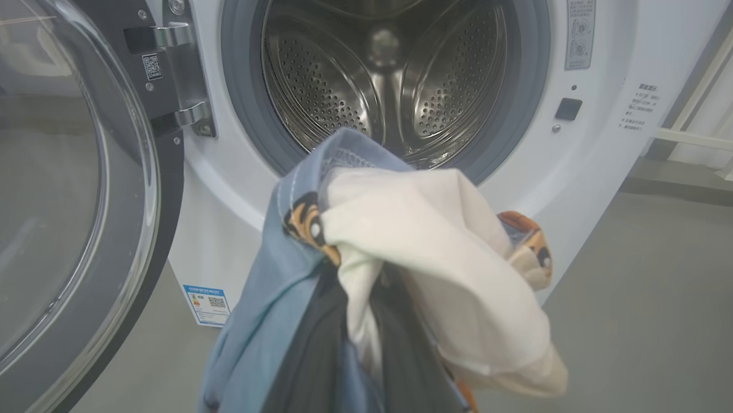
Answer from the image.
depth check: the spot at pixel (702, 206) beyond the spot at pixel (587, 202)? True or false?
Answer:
True
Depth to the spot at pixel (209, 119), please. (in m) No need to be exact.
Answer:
It's 0.32 m away.
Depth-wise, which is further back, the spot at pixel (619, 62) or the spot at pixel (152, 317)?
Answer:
The farther one is the spot at pixel (152, 317).
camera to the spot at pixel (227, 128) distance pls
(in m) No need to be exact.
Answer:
Its depth is about 0.33 m.
